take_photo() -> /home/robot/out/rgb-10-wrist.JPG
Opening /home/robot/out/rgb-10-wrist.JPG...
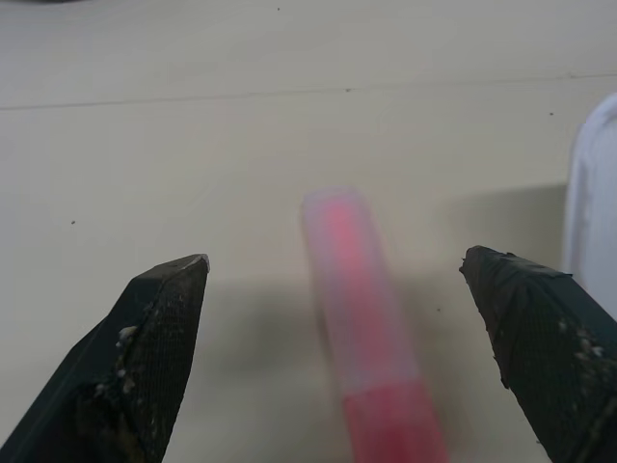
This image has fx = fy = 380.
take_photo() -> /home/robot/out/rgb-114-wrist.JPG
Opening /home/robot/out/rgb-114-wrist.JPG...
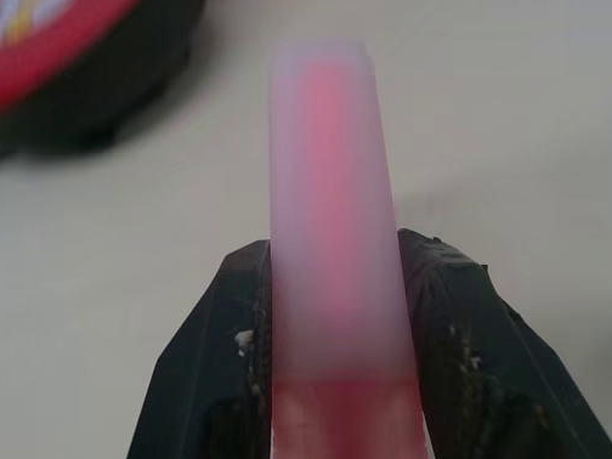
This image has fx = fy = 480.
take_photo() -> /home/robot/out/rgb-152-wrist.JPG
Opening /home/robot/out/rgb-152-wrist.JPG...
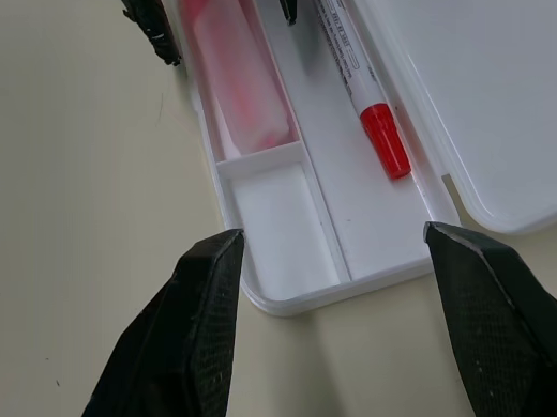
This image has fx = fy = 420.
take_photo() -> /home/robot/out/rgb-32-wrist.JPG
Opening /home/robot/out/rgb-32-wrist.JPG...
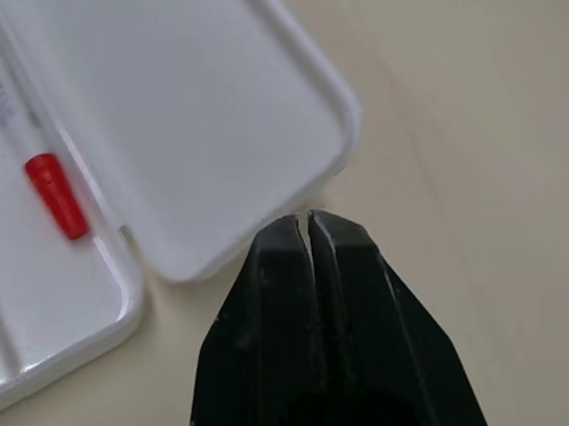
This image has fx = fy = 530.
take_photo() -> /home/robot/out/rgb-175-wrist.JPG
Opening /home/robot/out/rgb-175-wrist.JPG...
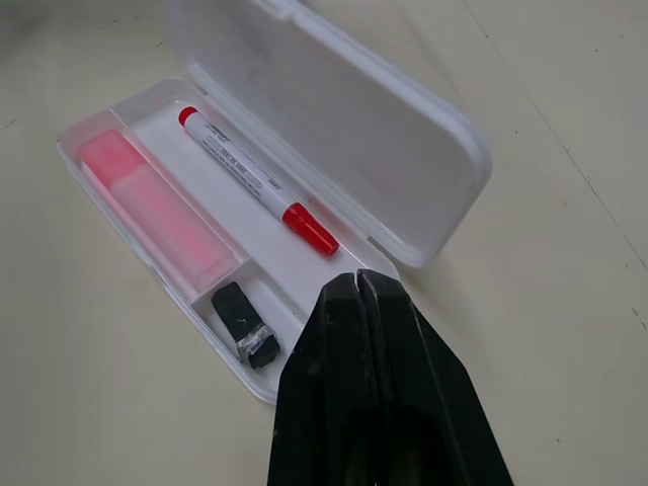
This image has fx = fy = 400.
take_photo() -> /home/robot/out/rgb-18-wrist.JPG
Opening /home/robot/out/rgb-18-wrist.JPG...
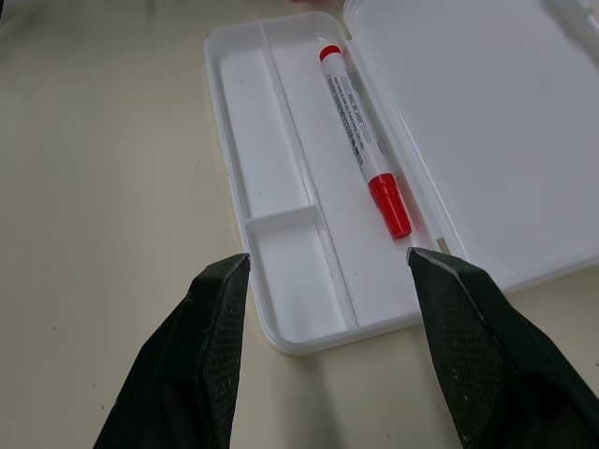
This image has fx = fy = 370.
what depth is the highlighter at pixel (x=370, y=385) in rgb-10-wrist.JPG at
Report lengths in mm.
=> 118
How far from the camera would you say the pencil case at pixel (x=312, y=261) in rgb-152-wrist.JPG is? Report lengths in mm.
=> 167
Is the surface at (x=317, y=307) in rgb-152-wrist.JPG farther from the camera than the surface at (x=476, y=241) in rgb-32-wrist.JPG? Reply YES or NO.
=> NO
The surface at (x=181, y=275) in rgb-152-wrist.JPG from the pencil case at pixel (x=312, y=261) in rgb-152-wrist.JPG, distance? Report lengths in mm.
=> 95
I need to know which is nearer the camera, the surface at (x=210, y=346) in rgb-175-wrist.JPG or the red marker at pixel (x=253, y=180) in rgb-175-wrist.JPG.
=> surface at (x=210, y=346) in rgb-175-wrist.JPG
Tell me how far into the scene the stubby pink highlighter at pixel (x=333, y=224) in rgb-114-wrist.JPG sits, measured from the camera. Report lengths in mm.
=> 88
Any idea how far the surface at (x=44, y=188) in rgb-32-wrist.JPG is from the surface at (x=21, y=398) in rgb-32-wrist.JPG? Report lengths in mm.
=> 70
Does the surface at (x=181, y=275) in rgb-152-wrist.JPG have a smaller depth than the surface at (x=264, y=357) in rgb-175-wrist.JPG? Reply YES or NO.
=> YES
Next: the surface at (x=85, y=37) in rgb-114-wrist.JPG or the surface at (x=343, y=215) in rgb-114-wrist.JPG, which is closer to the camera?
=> surface at (x=343, y=215) in rgb-114-wrist.JPG
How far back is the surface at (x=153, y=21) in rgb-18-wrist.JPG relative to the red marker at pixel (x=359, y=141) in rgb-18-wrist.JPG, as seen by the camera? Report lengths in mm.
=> 51
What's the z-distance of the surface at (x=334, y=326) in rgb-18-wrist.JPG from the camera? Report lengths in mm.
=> 164
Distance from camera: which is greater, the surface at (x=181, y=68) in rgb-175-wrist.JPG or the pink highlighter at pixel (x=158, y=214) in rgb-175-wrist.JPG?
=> surface at (x=181, y=68) in rgb-175-wrist.JPG
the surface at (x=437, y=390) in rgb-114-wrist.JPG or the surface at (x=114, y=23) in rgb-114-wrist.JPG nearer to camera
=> surface at (x=437, y=390) in rgb-114-wrist.JPG
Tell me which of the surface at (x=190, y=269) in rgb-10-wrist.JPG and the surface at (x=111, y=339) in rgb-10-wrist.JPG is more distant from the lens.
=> surface at (x=190, y=269) in rgb-10-wrist.JPG
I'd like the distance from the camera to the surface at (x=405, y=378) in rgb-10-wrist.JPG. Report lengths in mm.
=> 118
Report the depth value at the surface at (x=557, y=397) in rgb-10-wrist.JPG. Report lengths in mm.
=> 66
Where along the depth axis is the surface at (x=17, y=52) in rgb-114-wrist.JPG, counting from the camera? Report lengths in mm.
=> 269
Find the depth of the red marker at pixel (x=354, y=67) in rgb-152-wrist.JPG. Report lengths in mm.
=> 186
